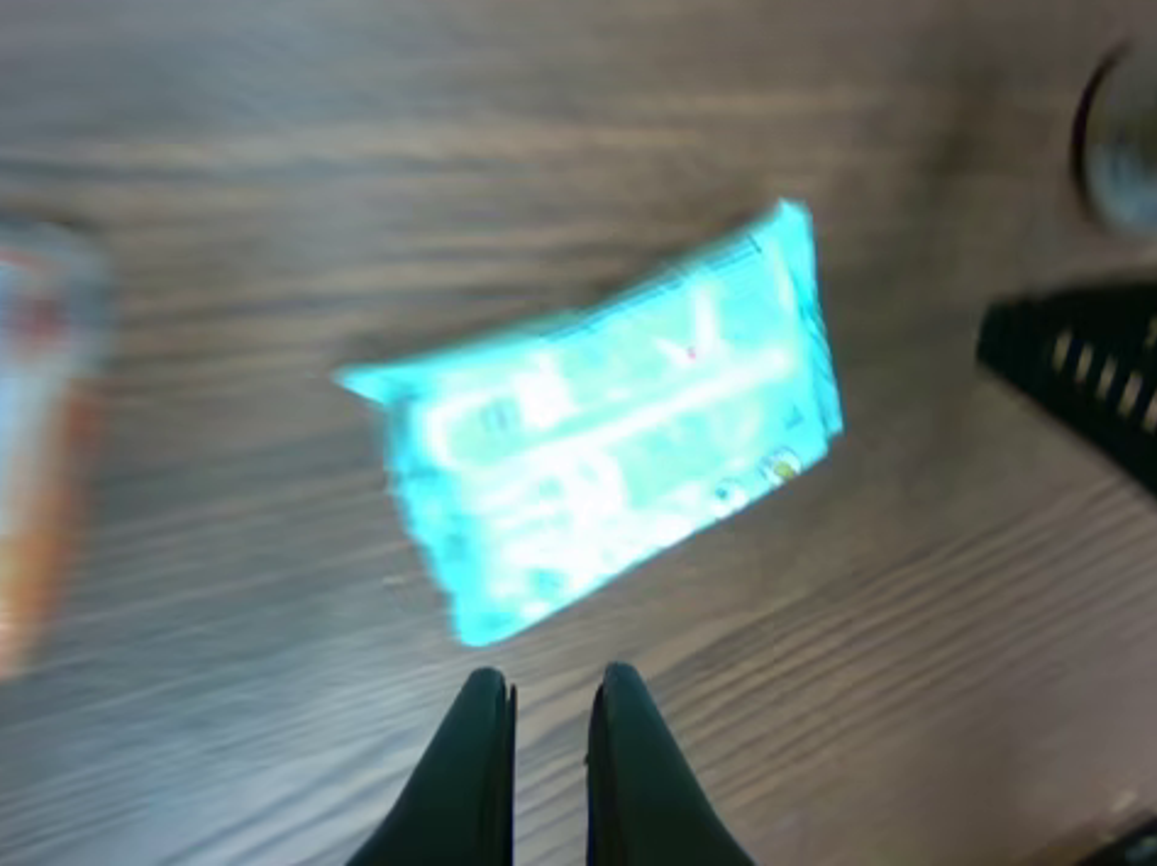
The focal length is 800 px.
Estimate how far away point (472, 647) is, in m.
0.228
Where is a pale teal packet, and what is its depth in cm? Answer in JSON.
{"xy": [596, 428], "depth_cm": 20.7}
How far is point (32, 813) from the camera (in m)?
0.189
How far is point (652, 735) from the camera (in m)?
0.074
